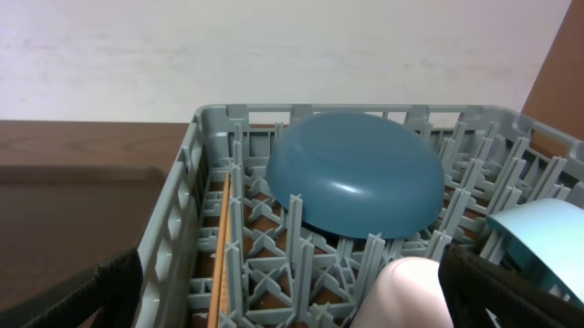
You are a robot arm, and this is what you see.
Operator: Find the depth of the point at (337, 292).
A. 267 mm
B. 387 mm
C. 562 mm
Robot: A
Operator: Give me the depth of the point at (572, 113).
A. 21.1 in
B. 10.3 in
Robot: A
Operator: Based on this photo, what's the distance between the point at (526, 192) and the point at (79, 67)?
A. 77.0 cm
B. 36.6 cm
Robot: A
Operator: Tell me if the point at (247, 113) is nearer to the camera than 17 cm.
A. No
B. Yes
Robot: A
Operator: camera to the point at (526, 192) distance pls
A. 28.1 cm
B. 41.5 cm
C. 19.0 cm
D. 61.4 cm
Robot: B
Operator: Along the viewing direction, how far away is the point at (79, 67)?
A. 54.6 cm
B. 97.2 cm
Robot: A
